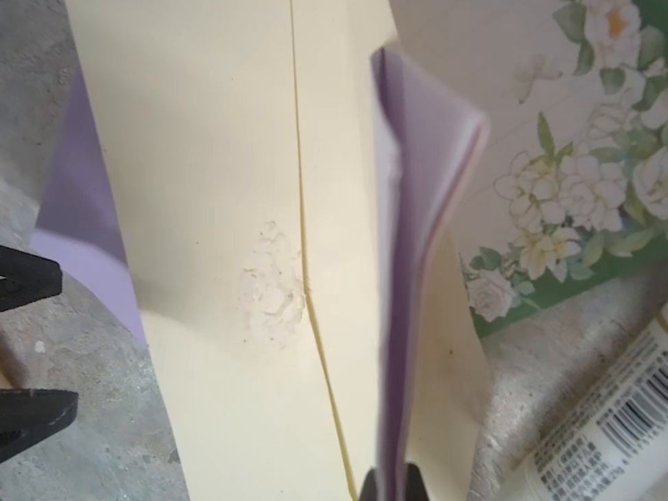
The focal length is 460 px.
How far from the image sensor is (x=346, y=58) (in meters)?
0.137

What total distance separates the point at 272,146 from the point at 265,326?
0.064 metres

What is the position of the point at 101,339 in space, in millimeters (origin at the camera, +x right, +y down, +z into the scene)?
(-110, 39, 238)

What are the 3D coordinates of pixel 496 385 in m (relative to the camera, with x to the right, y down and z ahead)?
(0.054, 0.041, 0.146)

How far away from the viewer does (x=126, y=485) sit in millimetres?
256

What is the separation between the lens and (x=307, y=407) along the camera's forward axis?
179mm

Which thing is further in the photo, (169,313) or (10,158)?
(10,158)

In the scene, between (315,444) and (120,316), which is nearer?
(315,444)

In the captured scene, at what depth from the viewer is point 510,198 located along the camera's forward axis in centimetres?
12.1

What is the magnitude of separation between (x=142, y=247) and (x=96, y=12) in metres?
0.088

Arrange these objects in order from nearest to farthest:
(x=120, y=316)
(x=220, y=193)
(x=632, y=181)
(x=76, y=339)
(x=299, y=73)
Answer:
(x=632, y=181)
(x=299, y=73)
(x=220, y=193)
(x=120, y=316)
(x=76, y=339)

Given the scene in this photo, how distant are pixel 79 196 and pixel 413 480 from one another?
19.7 cm

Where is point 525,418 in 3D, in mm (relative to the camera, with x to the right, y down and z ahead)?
(63, 51, 145)

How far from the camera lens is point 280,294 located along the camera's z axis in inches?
6.78

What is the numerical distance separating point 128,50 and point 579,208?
169 mm

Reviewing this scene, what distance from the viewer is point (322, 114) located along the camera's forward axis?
0.146m

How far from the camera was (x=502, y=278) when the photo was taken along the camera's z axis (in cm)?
12.7

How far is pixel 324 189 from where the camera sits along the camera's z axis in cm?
15.2

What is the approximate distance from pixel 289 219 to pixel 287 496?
114 millimetres

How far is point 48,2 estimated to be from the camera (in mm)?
202

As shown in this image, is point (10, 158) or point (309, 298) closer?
point (309, 298)

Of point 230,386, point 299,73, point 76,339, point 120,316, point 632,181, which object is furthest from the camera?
point 76,339

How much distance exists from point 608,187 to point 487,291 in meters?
0.042
